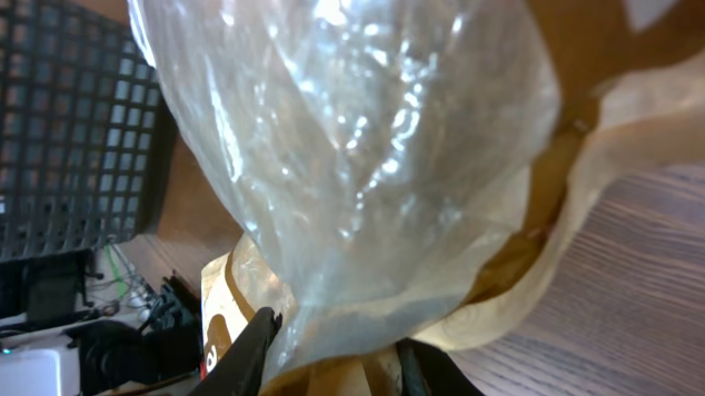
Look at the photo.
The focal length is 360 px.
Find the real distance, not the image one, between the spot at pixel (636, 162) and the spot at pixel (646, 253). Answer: approximately 5.4 centimetres
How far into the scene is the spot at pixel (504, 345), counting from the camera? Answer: approximately 26.3 centimetres
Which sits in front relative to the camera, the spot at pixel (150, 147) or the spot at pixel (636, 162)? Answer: the spot at pixel (636, 162)
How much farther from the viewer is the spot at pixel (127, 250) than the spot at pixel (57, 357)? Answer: approximately 38.1 centimetres
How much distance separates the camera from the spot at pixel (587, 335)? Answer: approximately 23.1 centimetres
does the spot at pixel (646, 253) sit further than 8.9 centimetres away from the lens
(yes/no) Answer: yes
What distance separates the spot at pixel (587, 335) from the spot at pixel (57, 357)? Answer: approximately 47.3 centimetres
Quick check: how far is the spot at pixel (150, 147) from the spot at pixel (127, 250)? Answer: approximately 27.5 centimetres
